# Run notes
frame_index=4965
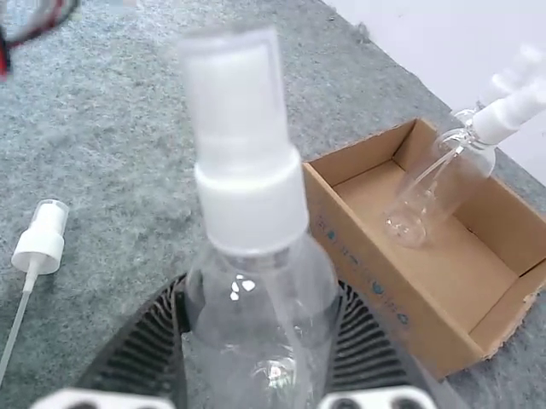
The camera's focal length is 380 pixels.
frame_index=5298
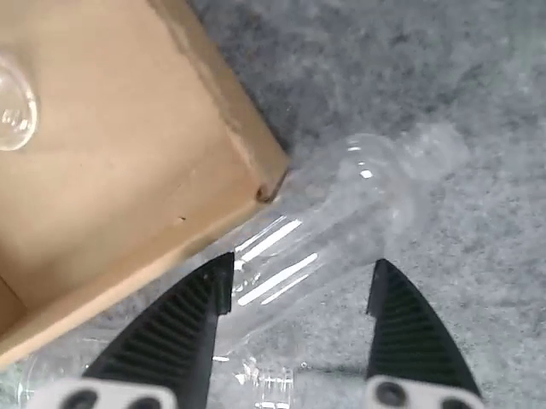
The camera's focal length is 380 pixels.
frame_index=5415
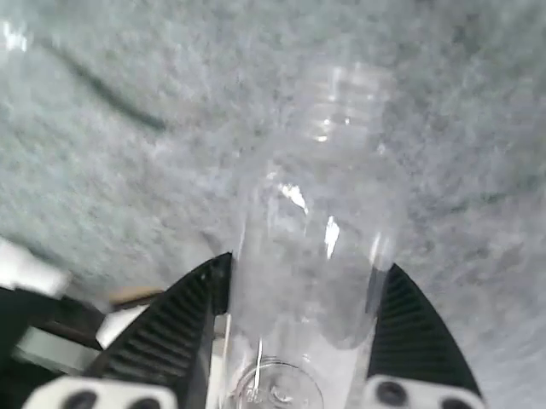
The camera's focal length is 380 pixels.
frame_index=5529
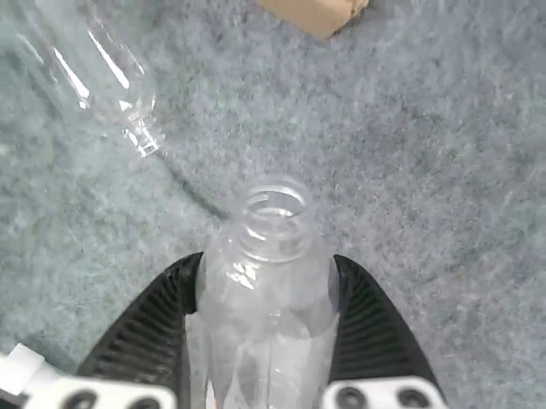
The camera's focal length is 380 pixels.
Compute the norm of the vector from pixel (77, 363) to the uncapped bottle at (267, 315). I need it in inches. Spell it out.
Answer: Six inches
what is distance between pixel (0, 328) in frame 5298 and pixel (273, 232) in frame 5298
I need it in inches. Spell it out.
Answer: Six inches
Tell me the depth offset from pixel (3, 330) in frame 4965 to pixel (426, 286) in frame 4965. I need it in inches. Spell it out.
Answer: Four inches
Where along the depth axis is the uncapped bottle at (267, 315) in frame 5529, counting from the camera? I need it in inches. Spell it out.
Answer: Five inches
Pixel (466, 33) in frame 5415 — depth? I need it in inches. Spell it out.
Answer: Four inches
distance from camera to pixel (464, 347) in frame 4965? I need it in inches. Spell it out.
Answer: Eight inches
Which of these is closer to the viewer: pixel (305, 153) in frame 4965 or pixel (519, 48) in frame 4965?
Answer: Pixel (305, 153) in frame 4965
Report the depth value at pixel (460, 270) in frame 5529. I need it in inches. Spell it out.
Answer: Eight inches
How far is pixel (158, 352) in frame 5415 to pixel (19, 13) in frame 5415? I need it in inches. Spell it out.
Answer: Five inches
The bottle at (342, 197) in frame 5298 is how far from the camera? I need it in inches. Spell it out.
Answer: Six inches
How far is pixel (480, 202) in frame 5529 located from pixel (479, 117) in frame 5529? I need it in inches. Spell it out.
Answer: Two inches
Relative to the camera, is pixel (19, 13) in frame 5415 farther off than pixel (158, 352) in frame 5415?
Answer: Yes
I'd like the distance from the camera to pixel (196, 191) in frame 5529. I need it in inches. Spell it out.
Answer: Eight inches
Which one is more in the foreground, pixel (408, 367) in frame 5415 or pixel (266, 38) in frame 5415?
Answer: Pixel (408, 367) in frame 5415
